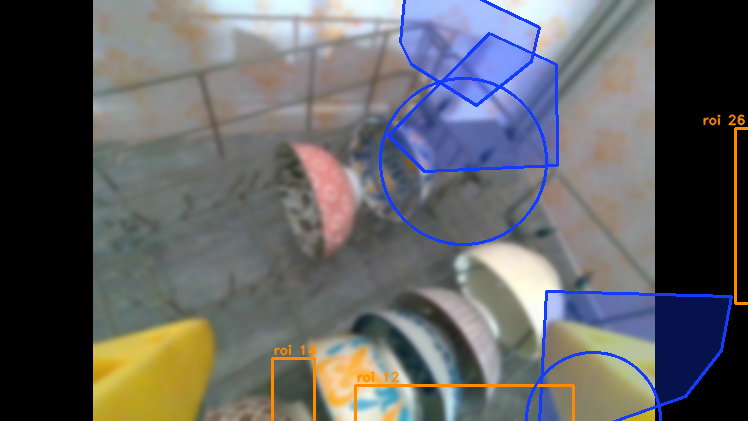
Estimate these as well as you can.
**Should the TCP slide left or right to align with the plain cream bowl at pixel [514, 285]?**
right

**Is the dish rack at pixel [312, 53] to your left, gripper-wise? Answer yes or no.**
Yes.

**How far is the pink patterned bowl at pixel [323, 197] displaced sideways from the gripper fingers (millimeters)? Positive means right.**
-44

